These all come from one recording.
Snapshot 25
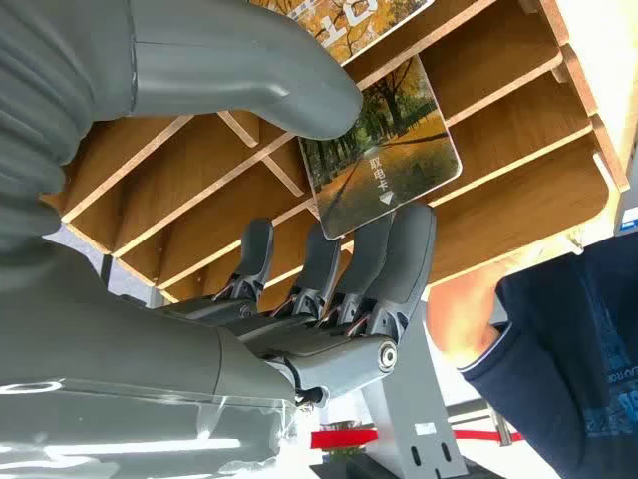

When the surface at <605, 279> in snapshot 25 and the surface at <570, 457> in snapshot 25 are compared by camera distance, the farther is the surface at <605, 279> in snapshot 25.
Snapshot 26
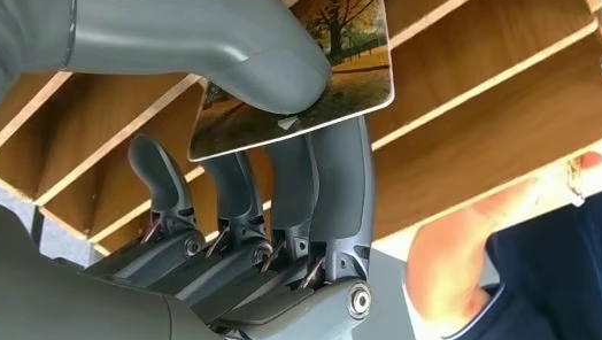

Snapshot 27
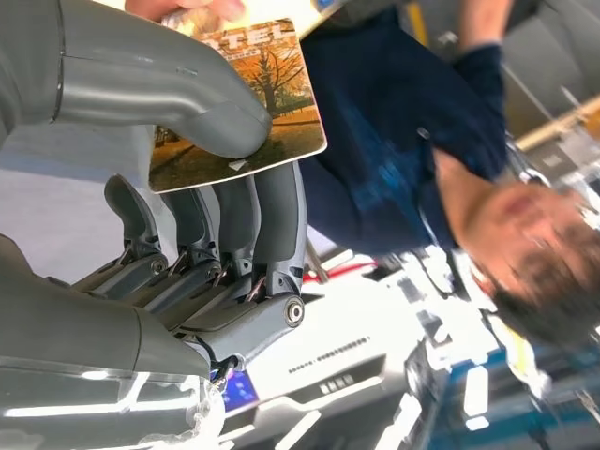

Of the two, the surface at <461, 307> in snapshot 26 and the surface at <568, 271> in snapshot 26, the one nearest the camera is the surface at <461, 307> in snapshot 26.
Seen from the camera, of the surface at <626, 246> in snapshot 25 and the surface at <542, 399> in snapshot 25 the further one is the surface at <626, 246> in snapshot 25.
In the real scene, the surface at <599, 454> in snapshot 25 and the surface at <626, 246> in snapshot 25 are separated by 28.4 centimeters, point to point.
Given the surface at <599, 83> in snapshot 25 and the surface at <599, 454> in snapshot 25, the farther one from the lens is the surface at <599, 454> in snapshot 25.
